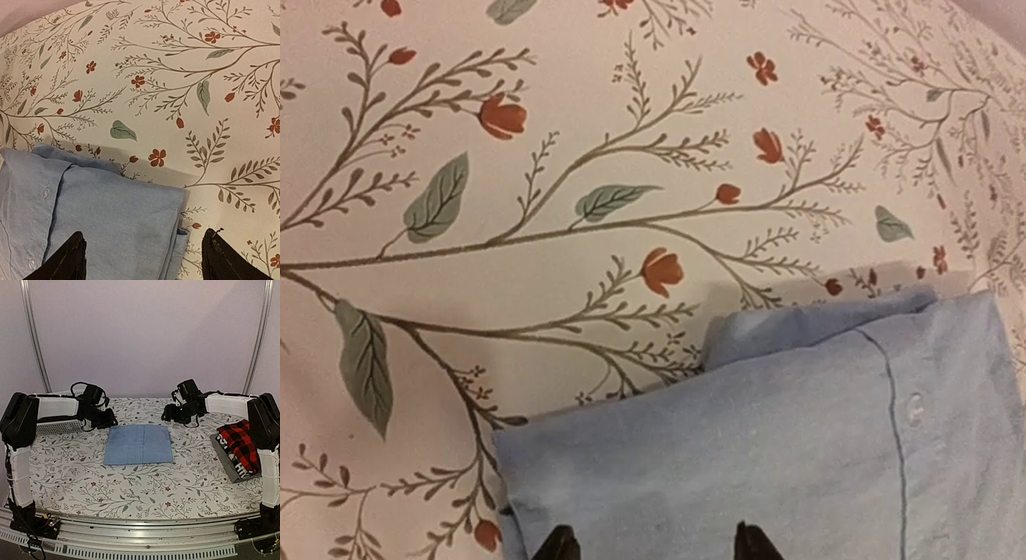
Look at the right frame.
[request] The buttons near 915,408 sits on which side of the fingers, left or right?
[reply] The buttons near 915,408? right.
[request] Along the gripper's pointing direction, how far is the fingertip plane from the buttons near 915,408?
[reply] That'd be 6.6 centimeters.
